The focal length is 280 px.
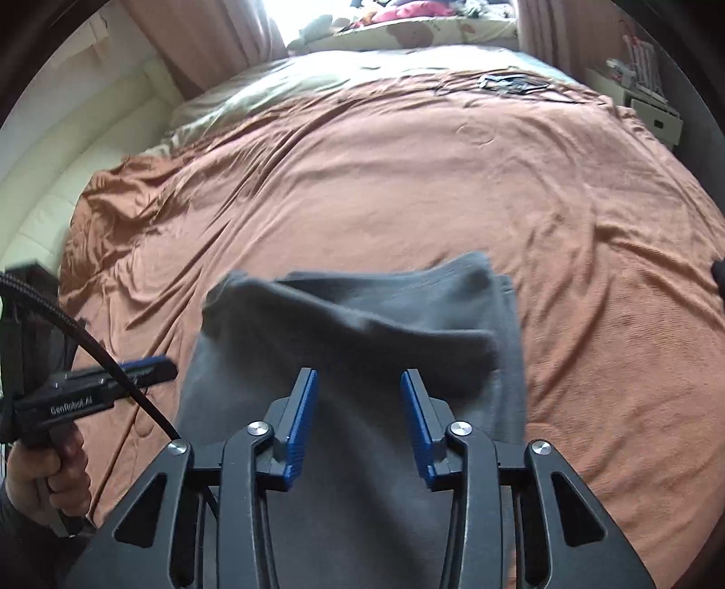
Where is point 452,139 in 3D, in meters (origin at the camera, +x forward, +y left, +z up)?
(0.360, -0.133, 0.249)

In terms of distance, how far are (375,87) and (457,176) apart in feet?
1.437

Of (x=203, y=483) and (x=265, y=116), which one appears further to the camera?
(x=265, y=116)

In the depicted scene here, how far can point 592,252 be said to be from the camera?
0.211 metres

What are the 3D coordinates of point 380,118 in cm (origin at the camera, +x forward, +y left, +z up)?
(42.3, -3.1, 32.9)

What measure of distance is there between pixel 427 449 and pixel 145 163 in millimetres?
1053

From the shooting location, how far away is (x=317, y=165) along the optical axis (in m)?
0.399

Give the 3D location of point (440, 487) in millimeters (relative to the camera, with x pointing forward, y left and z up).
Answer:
(66, -22, -50)

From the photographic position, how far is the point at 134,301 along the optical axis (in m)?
0.368

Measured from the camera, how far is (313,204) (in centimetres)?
36.5

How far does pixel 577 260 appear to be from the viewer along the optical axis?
21.2 cm

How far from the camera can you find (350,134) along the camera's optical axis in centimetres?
41.6

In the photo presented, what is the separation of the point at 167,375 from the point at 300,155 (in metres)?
0.392

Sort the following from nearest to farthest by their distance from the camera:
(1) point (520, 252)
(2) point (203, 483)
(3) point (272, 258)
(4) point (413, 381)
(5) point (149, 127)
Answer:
(2) point (203, 483)
(4) point (413, 381)
(1) point (520, 252)
(3) point (272, 258)
(5) point (149, 127)

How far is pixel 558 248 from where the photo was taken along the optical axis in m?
0.227

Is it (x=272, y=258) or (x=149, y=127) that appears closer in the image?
(x=272, y=258)

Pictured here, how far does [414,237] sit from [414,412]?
0.226 m

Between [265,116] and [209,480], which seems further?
[265,116]

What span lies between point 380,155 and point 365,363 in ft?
1.070

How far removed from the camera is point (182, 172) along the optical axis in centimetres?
57.5

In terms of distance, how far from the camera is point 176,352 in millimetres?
287

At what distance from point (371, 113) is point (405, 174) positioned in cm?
21.3

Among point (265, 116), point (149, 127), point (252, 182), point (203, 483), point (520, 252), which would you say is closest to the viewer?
point (203, 483)
